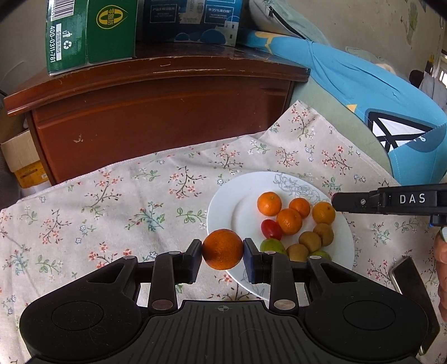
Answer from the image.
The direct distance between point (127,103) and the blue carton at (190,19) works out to 31 centimetres.
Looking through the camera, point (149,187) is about 28 centimetres away.
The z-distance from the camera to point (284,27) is 33 centimetres.
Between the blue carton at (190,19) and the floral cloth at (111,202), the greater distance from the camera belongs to the blue carton.
